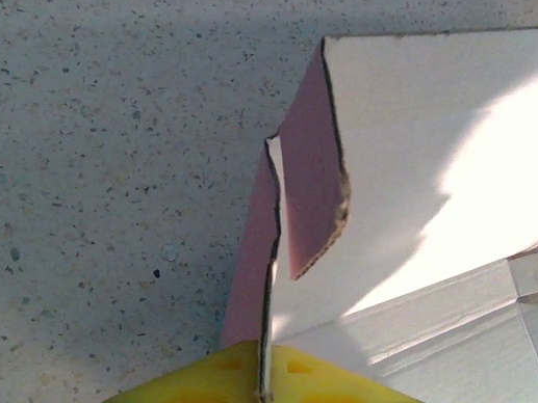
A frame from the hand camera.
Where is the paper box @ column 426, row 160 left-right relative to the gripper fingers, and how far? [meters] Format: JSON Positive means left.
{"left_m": -0.052}

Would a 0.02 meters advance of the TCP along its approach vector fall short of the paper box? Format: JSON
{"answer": true}

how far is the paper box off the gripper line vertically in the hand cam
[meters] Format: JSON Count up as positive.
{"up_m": 0.031}

